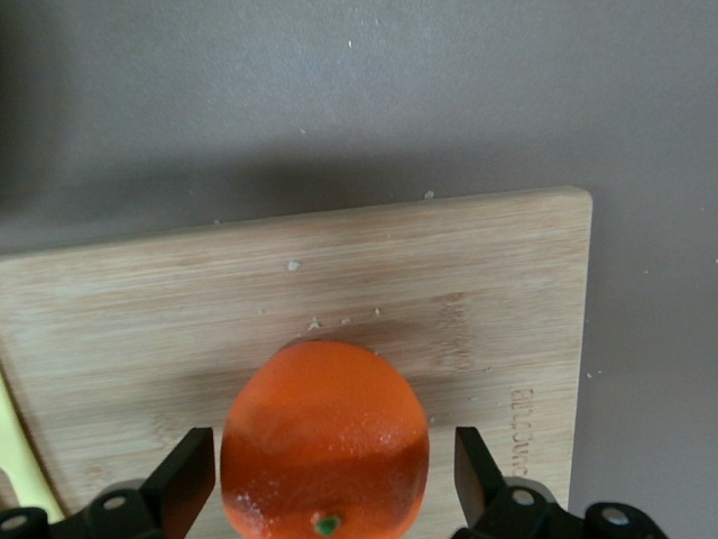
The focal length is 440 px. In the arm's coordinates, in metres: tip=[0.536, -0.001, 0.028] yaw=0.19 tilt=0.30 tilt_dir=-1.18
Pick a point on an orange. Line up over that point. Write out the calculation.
Orange: pixel (325, 438)
Going straight down, the gripper lands at: (335, 438)
Gap right in the image ≈ -0.002 m
Gap up in the image ≈ 0.026 m
Image right, in the arm's axes = (cos(yaw), sin(yaw)) = (cos(0.19), sin(0.19)) = (0.982, 0.189)
Image up, in the arm's axes = (-sin(yaw), cos(yaw)) = (-0.189, 0.982)
Move = gap right × image right + gap up × image up = -0.002 × (0.982, 0.189) + 0.026 × (-0.189, 0.982) = (-0.007, 0.025) m
Target = tip + move = (0.536, -0.001) + (-0.007, 0.025) = (0.529, 0.024) m
Distance to move = √((-0.007)² + 0.025²) = 0.026 m
Lined up before the move (within 0.02 m)? 0.026 ≥ 0.02, so no
